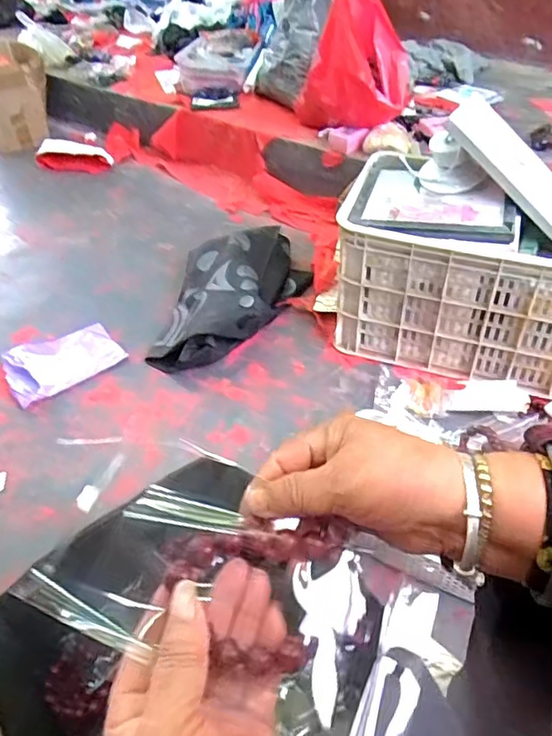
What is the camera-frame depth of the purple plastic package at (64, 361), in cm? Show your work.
Edge pixels: (9, 390), (117, 343)
Physical span across the view ≈ 23.1 cm
Span in pixels = √((117 - 9)² + (390 - 343)²) = 118 px
Focal length ≈ 560 px
Distance from the camera = focal length · physical span / span in pixels = 560 · 23.1 / 118 = 109.6 cm
